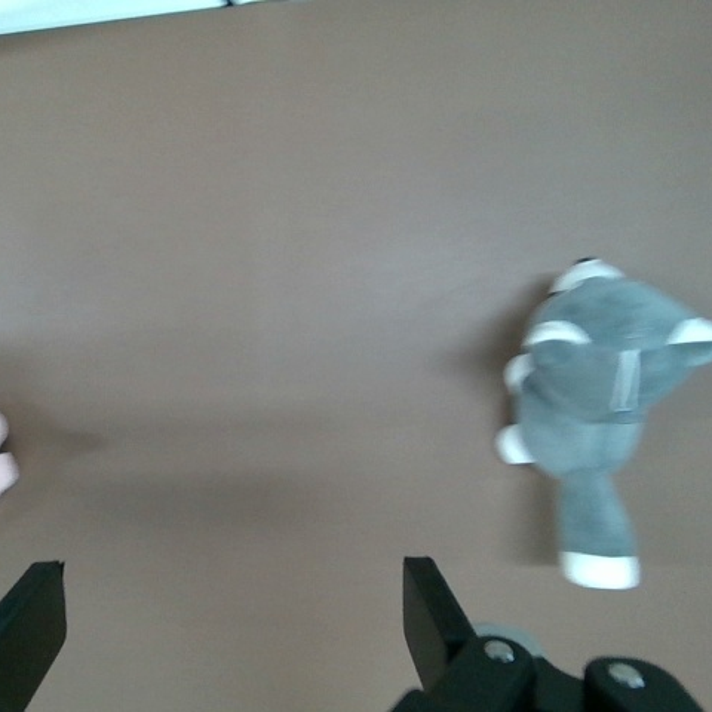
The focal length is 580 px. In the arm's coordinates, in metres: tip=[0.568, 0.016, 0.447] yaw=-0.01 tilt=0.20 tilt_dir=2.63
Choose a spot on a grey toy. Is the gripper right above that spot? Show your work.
Grey toy: pixel (610, 344)
Going straight down, the gripper lands at: (332, 405)
Gap right in the image ≈ 0.215 m
Gap up in the image ≈ 0.061 m
Image right, in the arm's axes = (cos(yaw), sin(yaw)) = (cos(-0.01), sin(-0.01)) = (1.000, -0.010)
Image up, in the arm's axes = (-sin(yaw), cos(yaw)) = (0.010, 1.000)
Move = gap right · image right + gap up · image up = 0.215 · (1.000, -0.010) + 0.061 · (0.010, 1.000) = (0.216, 0.059) m
New position = tip + move = (0.568, 0.016) + (0.216, 0.059) = (0.784, 0.075) m
Length of the move = √(0.216² + 0.059²) = 0.224 m
Lined up (within 0.02 m)? 0.224 ≥ 0.02, so no
